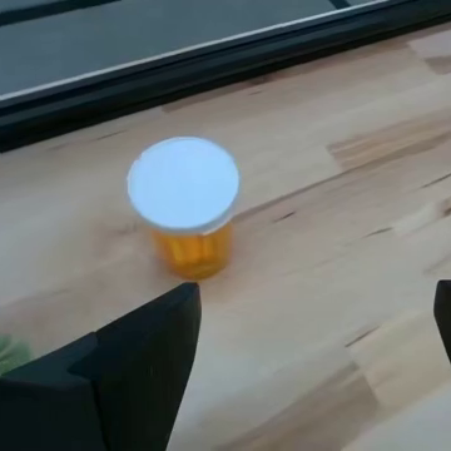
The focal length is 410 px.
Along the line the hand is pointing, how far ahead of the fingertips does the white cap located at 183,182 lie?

6.6 cm

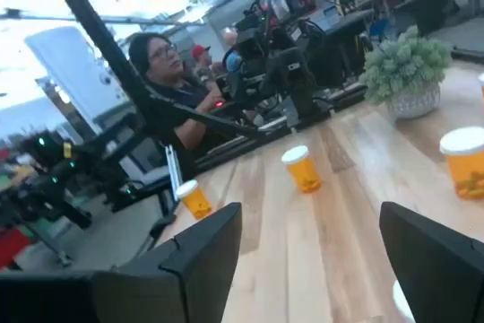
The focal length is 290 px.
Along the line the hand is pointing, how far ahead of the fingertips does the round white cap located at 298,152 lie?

33.4 cm

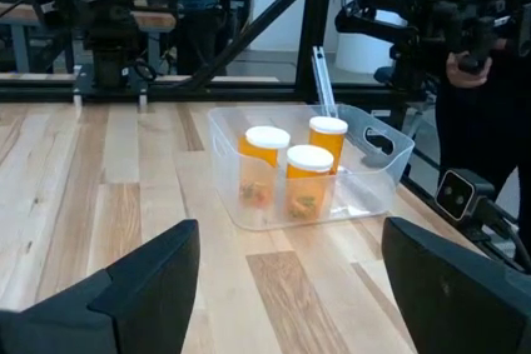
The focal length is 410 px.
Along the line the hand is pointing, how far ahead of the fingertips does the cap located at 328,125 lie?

32.8 cm

